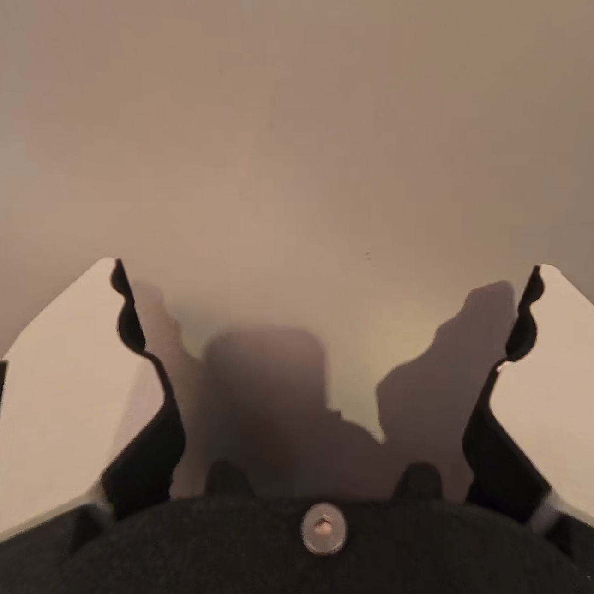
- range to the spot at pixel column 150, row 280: 164 millimeters
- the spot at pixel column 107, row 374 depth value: 80 millimeters
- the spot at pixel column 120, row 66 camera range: 185 millimeters
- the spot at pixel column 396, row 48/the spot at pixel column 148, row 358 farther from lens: the spot at pixel column 396, row 48
